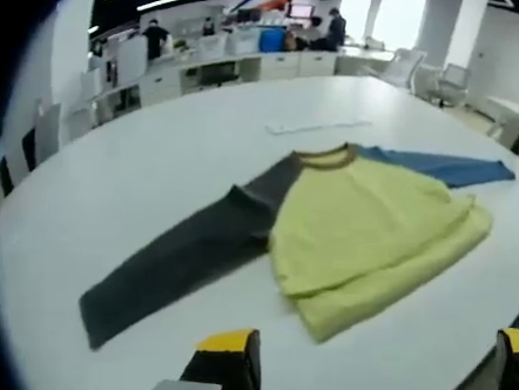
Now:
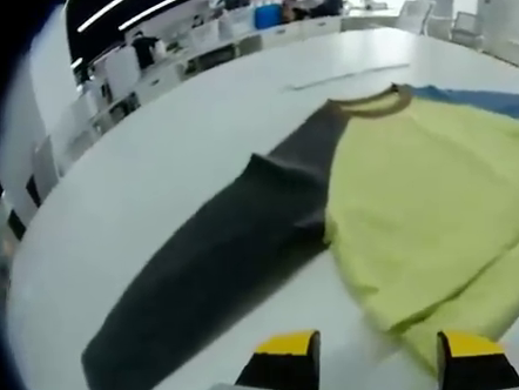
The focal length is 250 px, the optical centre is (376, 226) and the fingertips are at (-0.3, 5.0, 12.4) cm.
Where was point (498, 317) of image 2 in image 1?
[355, 306]
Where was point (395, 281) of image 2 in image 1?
[299, 274]
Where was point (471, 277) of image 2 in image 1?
[346, 279]
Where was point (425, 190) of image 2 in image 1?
[338, 226]
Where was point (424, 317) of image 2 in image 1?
[310, 296]
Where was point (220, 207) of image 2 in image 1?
[207, 215]
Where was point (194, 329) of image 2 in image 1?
[176, 288]
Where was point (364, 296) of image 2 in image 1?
[280, 280]
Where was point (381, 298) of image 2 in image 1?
[288, 282]
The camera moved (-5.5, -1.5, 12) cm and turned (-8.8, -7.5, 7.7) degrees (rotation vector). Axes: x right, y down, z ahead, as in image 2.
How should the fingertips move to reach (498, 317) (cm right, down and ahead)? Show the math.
Same point in image 1: (355, 306)
Lens distortion: too large to triangulate
Depth ≈ 13.9 cm
Right of the camera ≈ 7.8 cm
Down from the camera ≈ 5.9 cm
Offset = (right, down, depth) − fingertips = (7.8, 5.9, 13.9) − (-0.3, 5.0, 12.4) = (8.1, 0.9, 1.5) cm
Between the fingers? no
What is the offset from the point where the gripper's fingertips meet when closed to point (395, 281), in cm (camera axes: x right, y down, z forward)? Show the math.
Same point in image 1: (299, 274)
Lens distortion: too large to triangulate
Depth ≈ 16.0 cm
Right of the camera = (x − centre x) × depth ÷ focal length = (395 − 376) × 16.0 ÷ 250 = 1.2 cm
Down from the camera = (y − centre y) × depth ÷ focal length = (281 − 226) × 16.0 ÷ 250 = 3.5 cm
Offset = (right, down, depth) − fingertips = (1.2, 3.5, 16.0) − (-0.3, 5.0, 12.4) = (1.5, -1.5, 3.6) cm
Between the fingers? no
